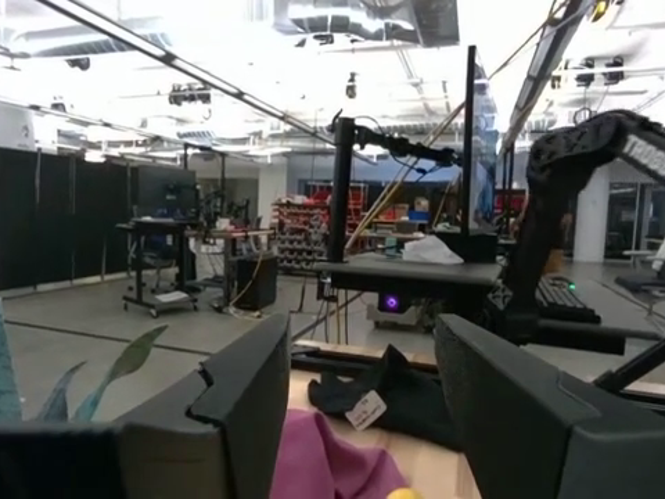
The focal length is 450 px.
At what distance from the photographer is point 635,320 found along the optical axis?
1.013 metres

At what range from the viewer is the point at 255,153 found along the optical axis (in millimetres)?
5489

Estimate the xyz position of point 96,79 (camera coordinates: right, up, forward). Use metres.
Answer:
(-2.733, 1.964, 5.112)

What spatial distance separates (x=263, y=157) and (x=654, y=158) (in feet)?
17.354

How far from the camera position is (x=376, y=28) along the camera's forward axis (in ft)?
12.709

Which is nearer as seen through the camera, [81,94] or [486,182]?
[486,182]

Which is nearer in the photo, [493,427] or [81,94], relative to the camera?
[493,427]

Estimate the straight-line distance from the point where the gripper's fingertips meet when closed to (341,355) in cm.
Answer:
77.2

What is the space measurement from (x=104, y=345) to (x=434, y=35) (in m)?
3.699

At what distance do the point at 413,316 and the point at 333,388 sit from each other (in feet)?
10.764

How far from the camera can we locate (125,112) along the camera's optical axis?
5284mm

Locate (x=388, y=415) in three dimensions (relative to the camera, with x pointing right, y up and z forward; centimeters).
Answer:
(7.6, -22.6, 61.0)

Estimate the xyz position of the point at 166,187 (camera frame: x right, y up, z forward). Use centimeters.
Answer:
(-172.3, 64.2, 463.0)

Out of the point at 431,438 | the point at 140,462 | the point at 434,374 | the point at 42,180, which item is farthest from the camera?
the point at 42,180

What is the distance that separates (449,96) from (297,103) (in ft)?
5.578

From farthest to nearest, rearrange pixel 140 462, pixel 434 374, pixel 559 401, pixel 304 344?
pixel 304 344 > pixel 434 374 > pixel 559 401 > pixel 140 462

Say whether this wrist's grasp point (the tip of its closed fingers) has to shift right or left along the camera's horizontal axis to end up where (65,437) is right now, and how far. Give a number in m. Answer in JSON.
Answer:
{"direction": "left", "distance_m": 0.029}

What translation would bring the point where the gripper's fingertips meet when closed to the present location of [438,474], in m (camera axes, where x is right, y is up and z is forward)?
(0.112, -0.236, 0.398)

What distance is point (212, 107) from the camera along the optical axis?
17.392 feet

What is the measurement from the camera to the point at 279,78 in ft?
16.468

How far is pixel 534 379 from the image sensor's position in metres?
0.071

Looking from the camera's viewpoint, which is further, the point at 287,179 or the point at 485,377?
the point at 287,179

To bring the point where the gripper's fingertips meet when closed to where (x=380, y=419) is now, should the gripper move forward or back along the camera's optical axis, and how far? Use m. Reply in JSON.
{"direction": "forward", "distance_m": 0.503}

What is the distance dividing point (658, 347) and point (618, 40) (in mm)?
4833

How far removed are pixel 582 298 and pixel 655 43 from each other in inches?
178.36

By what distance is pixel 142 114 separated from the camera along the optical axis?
5293mm

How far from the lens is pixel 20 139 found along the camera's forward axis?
4.850 meters
